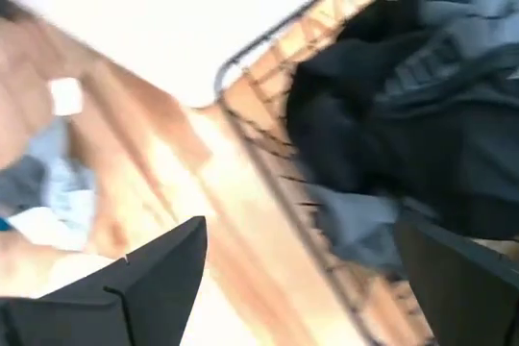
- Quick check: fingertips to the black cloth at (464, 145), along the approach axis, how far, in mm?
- 67 mm.
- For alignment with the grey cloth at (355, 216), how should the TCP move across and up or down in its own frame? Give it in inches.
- 1.5 in right; 1.5 in down.
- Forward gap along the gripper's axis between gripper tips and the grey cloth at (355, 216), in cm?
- 7.9 cm.
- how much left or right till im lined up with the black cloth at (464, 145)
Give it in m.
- 0.091 m right.
